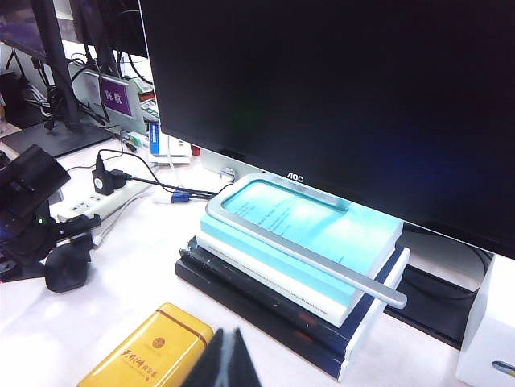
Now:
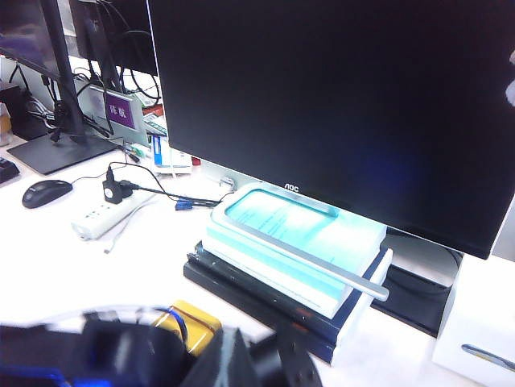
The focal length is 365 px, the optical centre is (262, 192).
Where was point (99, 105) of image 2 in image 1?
[94, 91]
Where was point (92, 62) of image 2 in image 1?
[89, 47]
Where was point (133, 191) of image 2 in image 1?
[126, 182]
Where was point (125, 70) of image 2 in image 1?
[124, 56]
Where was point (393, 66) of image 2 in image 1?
[419, 25]
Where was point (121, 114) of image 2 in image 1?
[116, 101]
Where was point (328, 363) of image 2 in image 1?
[335, 378]
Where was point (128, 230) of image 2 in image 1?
[119, 224]
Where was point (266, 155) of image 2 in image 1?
[266, 139]
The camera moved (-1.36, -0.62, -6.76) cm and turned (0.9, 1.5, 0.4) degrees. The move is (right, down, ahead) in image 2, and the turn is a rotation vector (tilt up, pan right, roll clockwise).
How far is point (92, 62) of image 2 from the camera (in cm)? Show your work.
In image 1: (89, 47)
Lens distortion: small
Without the rotation = (89, 47) rotated by (-0.9, -1.5, -0.4) degrees = (77, 53)
Parallax in x = 77 − 92 = -15 px
Pixels from centre = 77 − 262 = -185 px
Depth = (focal length × move right − pixels from centre × move ahead) ÷ parallax = (365 × (-1.36) − (-185) × (-6.76)) ÷ (-15) = (-496.4 − 1250.6) ÷ (-15) = -1747 ÷ (-15) = 116.5 cm
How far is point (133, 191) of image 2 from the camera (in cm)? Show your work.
In image 1: (126, 182)
Lens distortion: small
Without the rotation = (126, 182) rotated by (-0.9, -1.5, -0.4) degrees = (115, 189)
Parallax in x = 115 − 133 = -18 px
Pixels from centre = 115 − 262 = -147 px
Depth = (focal length × move right − pixels from centre × move ahead) ÷ parallax = (365 × (-1.36) − (-147) × (-6.76)) ÷ (-18) = (-496.4 − 993.72) ÷ (-18) = -1490.12 ÷ (-18) = 82.8 cm
